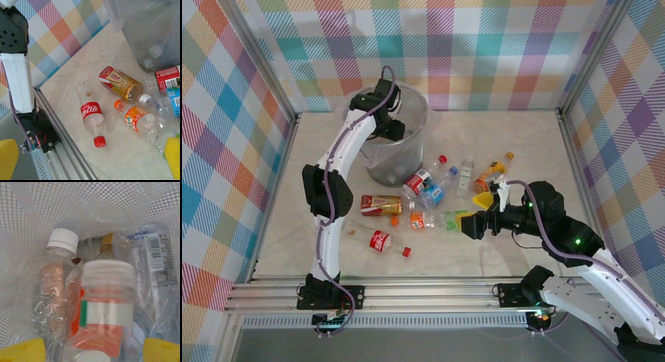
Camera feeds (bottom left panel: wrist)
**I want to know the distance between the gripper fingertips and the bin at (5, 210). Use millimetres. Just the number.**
104

